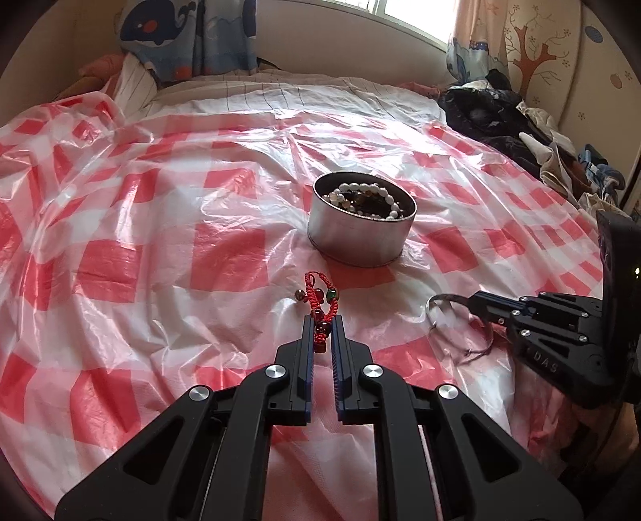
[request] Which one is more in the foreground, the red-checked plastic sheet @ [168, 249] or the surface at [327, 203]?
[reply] The nearer one is the red-checked plastic sheet @ [168, 249].
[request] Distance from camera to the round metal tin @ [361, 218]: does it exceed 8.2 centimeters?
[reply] yes
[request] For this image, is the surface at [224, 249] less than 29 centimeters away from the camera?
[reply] yes
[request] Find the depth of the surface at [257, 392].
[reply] 6.8 centimeters from the camera.
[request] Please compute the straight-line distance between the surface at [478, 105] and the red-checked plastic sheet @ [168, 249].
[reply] My estimate is 98.4 centimeters.
